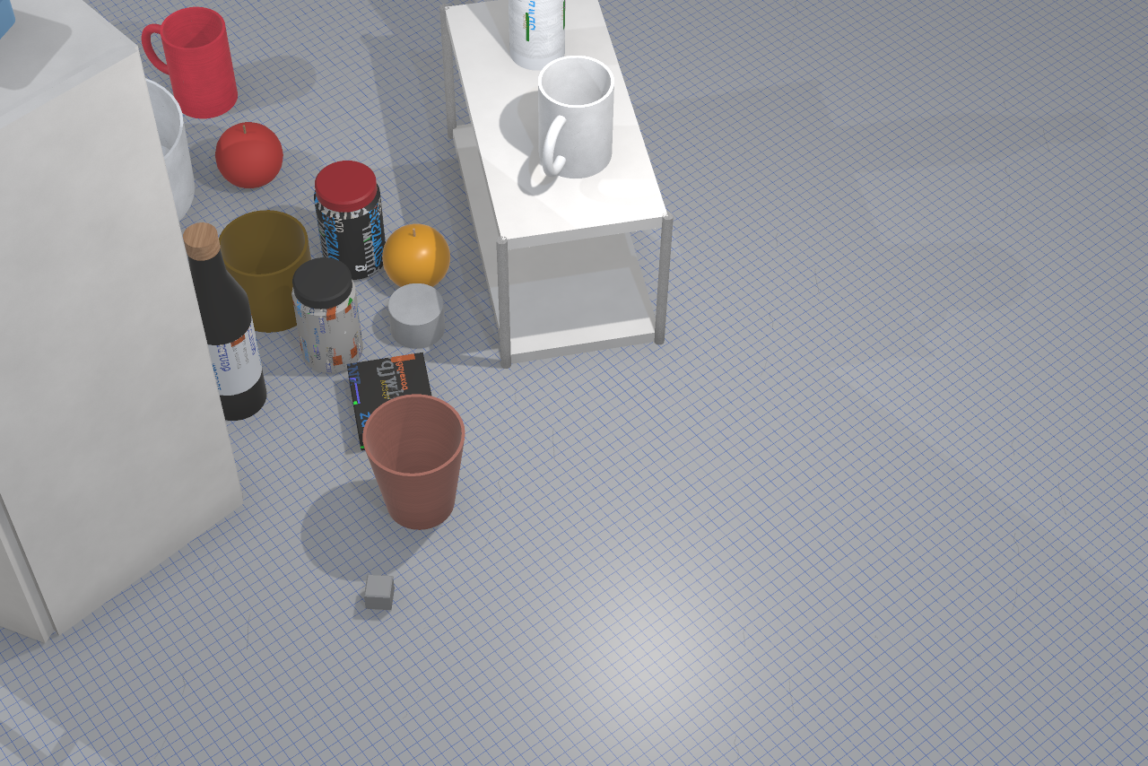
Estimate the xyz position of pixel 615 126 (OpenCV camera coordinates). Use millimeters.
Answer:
(40, -247, 1776)

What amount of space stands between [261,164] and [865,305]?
0.644 meters

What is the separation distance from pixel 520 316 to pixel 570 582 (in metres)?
0.308

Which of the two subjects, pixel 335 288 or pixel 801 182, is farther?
pixel 801 182

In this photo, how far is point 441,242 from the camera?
185.5 cm

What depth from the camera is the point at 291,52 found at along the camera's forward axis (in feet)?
6.912

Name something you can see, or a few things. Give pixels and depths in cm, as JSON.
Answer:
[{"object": "jar", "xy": [350, 217], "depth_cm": 181.5}, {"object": "block", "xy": [378, 592], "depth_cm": 163.5}]

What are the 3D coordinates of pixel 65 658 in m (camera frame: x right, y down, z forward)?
(-0.447, 0.242, 1.617)

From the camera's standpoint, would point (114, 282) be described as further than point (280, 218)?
No

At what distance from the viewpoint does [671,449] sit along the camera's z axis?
1.763m

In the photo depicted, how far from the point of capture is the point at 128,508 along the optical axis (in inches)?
62.75

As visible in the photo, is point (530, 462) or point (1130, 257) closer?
point (530, 462)

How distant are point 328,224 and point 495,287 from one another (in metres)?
0.179

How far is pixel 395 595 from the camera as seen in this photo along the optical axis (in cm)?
166.0

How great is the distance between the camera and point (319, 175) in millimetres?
1824

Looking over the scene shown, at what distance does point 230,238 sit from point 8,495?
0.448 meters

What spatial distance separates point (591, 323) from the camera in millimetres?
1841

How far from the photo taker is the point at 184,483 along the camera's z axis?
1.632 m
